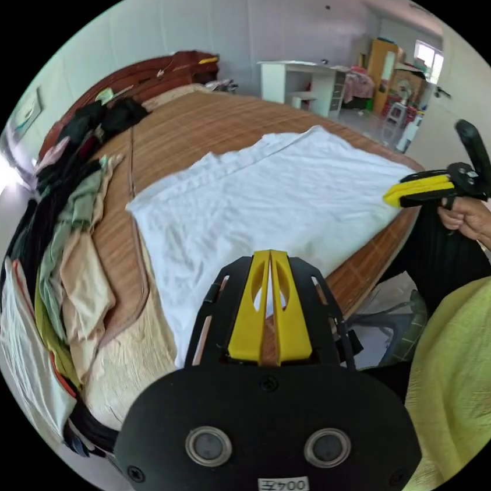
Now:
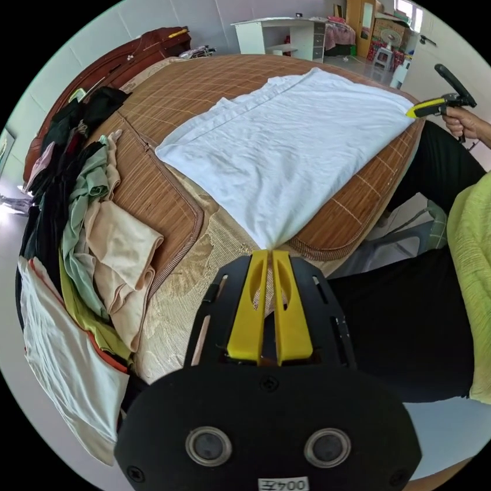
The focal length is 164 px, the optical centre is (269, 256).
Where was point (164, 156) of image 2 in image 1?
[135, 213]
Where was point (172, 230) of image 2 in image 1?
[123, 298]
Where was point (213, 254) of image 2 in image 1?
[143, 343]
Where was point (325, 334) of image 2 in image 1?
on the gripper
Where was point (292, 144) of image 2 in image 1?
[251, 233]
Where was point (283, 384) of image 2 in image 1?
on the gripper
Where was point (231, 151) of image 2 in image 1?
[189, 229]
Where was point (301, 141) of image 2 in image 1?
[262, 230]
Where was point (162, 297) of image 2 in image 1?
[106, 355]
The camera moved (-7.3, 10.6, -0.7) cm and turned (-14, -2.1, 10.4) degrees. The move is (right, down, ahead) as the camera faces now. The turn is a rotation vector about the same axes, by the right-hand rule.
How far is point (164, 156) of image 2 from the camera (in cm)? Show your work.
In image 1: (135, 213)
Lens distortion: too large to triangulate
Estimated depth ≈ 28.3 cm
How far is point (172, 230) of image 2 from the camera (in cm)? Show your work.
In image 1: (123, 298)
Lens distortion: too large to triangulate
Estimated depth ≈ 25.0 cm
